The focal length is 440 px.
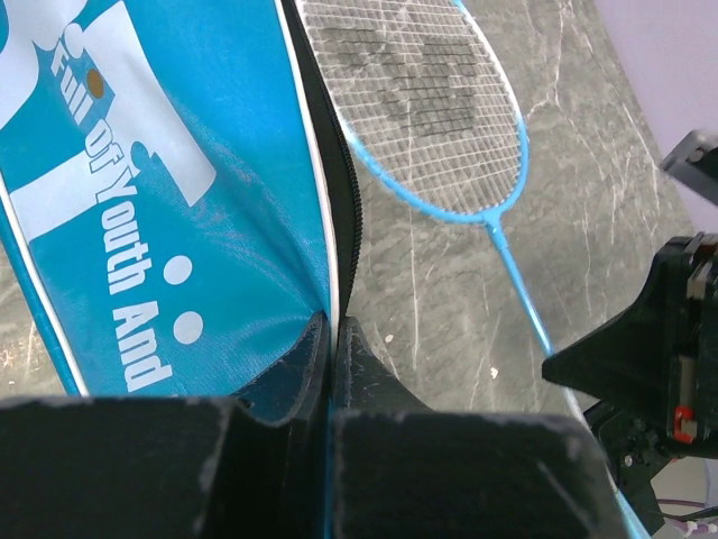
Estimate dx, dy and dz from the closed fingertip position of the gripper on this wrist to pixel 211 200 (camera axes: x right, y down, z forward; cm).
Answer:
(-4.8, -4.4, 1.3)

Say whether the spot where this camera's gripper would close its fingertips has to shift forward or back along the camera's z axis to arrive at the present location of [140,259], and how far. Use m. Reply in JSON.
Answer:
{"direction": "forward", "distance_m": 0.023}

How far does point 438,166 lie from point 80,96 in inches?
11.83

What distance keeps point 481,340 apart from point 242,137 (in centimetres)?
29.2

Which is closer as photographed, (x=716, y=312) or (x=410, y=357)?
(x=716, y=312)

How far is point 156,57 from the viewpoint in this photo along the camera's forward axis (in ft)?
0.55

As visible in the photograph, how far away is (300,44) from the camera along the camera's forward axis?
0.500ft

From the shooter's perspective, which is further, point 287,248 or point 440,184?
point 440,184

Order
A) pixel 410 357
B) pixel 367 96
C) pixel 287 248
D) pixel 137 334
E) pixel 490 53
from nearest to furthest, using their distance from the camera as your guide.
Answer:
pixel 287 248
pixel 137 334
pixel 410 357
pixel 367 96
pixel 490 53

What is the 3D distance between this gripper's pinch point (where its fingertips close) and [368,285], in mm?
199

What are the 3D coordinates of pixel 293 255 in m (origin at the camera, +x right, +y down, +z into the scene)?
(-0.021, -0.006, 0.146)

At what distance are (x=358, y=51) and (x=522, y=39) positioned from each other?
24.3 centimetres

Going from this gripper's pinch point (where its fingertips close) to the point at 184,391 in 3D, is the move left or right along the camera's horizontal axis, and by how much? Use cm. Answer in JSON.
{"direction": "left", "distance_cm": 5.7}

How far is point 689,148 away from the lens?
213 millimetres

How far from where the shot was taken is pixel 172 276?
167 millimetres

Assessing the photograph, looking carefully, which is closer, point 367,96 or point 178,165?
point 178,165

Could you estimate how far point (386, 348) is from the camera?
1.117 feet

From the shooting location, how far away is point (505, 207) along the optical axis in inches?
17.23

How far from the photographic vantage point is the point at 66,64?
7.24 inches

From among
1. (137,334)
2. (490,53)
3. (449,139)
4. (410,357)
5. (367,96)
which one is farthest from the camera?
(490,53)

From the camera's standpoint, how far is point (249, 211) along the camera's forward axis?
155 millimetres

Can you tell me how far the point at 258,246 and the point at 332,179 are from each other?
0.119 feet

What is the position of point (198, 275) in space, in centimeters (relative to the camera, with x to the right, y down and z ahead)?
(-5.9, 0.1, 16.3)

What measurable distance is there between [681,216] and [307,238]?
0.64m

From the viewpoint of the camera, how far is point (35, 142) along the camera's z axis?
19.5cm

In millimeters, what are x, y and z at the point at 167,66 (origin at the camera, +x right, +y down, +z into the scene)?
(-73, -79, 167)

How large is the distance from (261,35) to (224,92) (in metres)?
0.02
